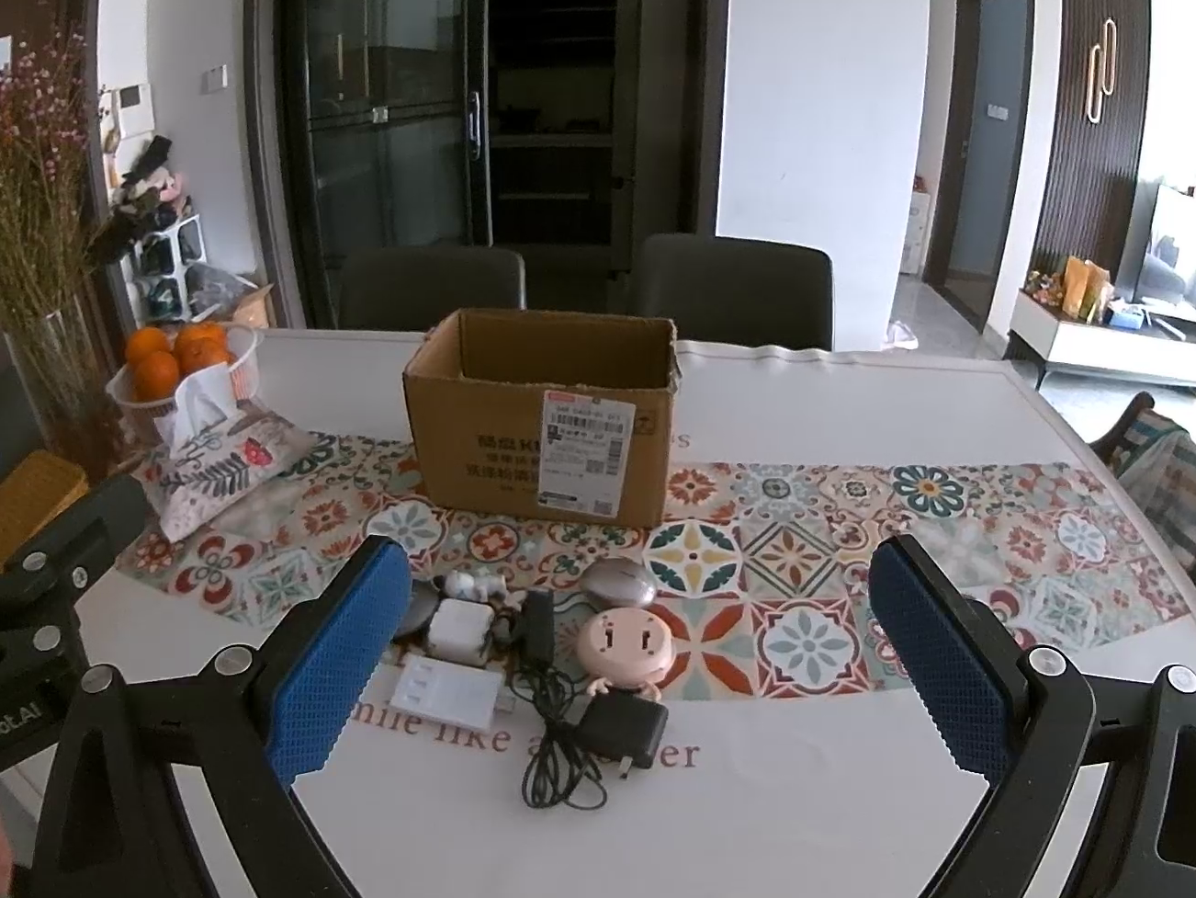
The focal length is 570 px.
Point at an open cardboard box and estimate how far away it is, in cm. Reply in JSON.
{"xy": [543, 422], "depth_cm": 46.7}
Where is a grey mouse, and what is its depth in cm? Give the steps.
Pixel: (617, 581)
Endpoints: (579, 582), (654, 581)
Span in the image = √((654 - 579)² + (582 - 581)²) = 75 px
Physical span ≈ 6.1 cm
Depth = focal length · physical span / span in the image = 570 · 6.1 / 75 = 46.4 cm
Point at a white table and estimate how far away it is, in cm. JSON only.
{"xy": [814, 802], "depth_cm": 28.4}
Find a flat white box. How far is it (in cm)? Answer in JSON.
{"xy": [445, 693], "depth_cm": 33.8}
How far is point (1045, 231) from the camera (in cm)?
221.7
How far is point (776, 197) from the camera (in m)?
1.554
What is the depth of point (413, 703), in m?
0.328
